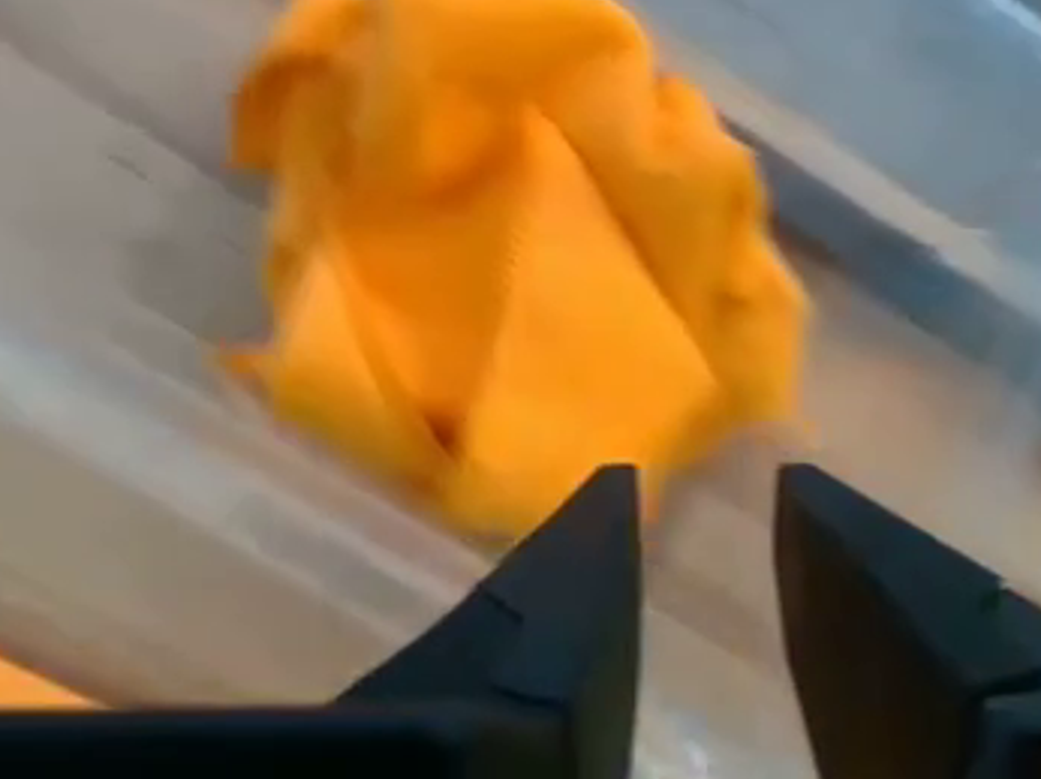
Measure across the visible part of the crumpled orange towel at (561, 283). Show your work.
Actual size: about 19.8 cm
Opposite edges: (245, 76), (771, 420)
Apparent size = sqrt((771 - 245)^2 + (420 - 76)^2) = 628 px
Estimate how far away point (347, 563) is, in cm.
32.3
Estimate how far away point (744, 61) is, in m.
0.37
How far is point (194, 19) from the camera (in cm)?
33.8
